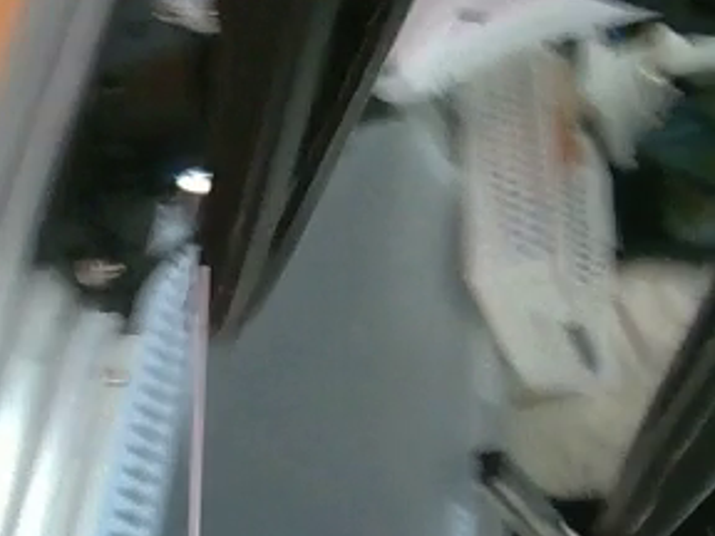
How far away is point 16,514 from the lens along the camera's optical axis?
37.2cm

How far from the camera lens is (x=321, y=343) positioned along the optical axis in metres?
0.63

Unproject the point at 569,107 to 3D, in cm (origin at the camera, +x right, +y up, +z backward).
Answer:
(19.8, 15.2, -99.7)

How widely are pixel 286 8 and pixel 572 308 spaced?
784mm

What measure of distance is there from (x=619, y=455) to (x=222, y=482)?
843mm

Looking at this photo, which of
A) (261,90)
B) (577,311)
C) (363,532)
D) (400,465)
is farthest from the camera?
(577,311)

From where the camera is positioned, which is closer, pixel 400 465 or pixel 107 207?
pixel 107 207

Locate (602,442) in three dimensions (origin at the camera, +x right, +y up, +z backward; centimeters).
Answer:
(29.4, -21.6, -124.9)

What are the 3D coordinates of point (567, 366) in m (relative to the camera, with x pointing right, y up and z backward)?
(0.188, -0.092, -0.936)

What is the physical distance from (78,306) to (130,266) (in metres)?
0.03

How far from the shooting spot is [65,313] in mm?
426

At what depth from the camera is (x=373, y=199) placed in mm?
751

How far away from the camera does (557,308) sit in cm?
87.9

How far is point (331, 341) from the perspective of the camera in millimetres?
646

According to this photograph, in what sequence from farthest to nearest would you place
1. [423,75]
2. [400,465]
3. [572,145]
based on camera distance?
[572,145], [400,465], [423,75]

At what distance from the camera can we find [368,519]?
64.0cm

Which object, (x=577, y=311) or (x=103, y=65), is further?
(x=577, y=311)

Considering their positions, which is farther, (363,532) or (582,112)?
(582,112)

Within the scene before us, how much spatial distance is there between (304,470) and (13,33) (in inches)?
11.75

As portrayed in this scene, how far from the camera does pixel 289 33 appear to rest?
12.1cm

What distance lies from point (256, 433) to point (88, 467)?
0.14 m

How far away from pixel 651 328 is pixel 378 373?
0.70 meters

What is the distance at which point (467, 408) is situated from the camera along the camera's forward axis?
2.732ft
